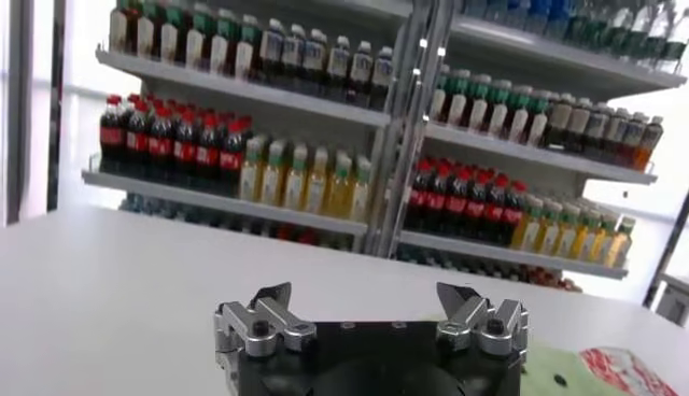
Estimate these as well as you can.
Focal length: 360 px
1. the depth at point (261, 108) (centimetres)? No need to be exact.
139 centimetres
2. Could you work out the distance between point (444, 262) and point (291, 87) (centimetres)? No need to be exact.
84 centimetres
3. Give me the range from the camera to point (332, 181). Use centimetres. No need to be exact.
116 centimetres
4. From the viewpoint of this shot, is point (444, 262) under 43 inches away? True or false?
false
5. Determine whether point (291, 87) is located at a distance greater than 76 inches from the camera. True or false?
false
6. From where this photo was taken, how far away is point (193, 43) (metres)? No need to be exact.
1.05 metres
